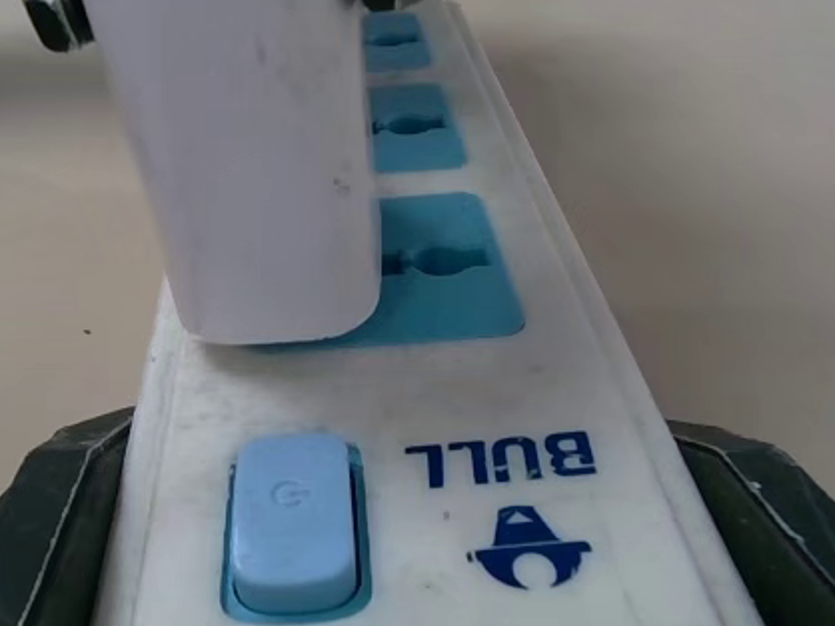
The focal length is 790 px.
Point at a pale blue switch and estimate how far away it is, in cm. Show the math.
Position in the image: (290, 547)
Endpoints: (230, 524), (354, 524)
Apparent size = 354 - 230 = 124 px
Actual size: about 1.1 cm
Depth = focal length * actual size / apparent size = 790 * 1.1 / 124 = 7.0 cm
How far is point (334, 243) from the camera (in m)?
0.077
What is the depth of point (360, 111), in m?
0.071
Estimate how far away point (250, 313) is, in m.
0.082
